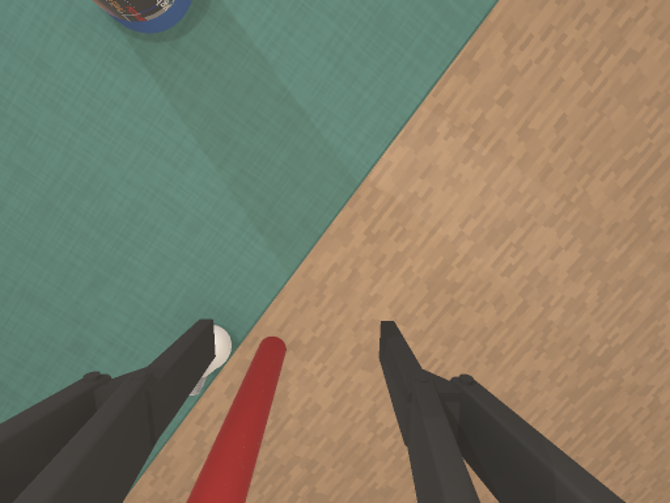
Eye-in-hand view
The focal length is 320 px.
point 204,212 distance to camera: 24.1 centimetres.
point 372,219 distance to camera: 97.4 centimetres.
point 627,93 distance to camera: 92.8 centimetres.
